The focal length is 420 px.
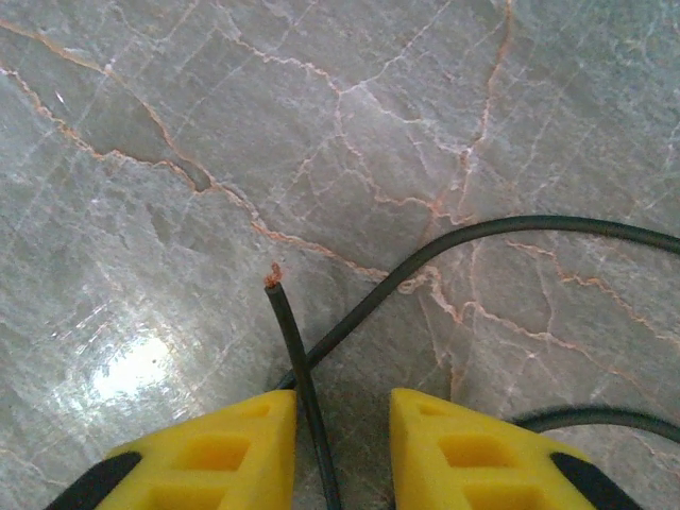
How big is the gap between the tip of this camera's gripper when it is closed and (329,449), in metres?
0.011

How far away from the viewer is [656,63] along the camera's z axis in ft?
0.300

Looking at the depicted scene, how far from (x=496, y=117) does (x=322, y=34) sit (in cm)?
4.4

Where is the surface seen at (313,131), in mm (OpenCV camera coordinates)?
(-7, -28, 95)

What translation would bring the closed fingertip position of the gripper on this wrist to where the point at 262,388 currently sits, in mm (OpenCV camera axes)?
(-19, -4, 2)

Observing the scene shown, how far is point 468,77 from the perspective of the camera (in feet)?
0.306

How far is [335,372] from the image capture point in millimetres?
95

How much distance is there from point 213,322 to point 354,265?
35mm

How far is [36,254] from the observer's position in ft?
0.321

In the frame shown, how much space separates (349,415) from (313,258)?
0.037 m

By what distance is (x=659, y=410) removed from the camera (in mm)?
92

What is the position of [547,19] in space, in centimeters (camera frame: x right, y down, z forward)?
(4.6, -5.2, 9.2)

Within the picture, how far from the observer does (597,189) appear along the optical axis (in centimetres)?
9.2

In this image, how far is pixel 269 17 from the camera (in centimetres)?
9.5

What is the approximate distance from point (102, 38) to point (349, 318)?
8.7 centimetres

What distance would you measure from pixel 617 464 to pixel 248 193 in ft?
0.340

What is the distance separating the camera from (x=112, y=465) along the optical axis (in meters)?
0.061

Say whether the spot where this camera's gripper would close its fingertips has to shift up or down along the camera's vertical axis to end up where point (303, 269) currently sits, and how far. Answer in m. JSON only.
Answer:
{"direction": "up", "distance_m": 0.031}

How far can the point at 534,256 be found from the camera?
0.304ft

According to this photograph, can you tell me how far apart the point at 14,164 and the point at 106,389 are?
0.190 feet

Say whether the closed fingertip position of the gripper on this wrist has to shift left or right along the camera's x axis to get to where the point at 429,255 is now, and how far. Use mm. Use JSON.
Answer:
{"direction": "right", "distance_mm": 19}

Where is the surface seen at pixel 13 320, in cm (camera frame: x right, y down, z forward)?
(-7.9, 1.6, 9.8)
